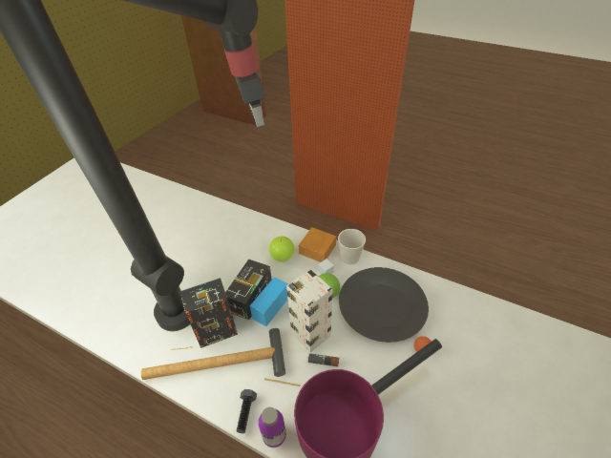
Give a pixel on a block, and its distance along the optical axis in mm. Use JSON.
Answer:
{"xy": [269, 301], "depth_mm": 981}

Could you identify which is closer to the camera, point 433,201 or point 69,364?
point 69,364

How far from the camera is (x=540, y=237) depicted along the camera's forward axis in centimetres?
241.9

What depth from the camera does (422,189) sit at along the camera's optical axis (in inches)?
108.29

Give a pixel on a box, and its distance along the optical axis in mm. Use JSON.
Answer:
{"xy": [247, 287], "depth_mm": 998}

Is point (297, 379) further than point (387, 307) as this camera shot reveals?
No

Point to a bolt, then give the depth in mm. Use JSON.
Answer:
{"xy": [245, 408], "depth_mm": 842}

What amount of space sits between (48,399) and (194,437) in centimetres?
71.2

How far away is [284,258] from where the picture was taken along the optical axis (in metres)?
1.110

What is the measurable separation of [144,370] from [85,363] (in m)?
1.278

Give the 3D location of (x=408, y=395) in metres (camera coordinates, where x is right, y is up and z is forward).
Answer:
(0.224, -0.363, 0.877)

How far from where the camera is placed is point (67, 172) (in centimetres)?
146.7

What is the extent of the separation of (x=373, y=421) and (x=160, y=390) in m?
0.470

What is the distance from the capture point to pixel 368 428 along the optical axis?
2.714ft

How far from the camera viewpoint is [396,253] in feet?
7.738

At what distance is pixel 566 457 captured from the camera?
0.786 meters

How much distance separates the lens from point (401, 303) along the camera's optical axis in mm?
1035

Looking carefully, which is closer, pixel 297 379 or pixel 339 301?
pixel 297 379

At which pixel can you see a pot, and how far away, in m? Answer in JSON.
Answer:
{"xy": [347, 409], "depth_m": 0.855}

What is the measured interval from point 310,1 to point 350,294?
1.355 metres

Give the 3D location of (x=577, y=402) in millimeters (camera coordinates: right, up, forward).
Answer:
(579, -370, 858)
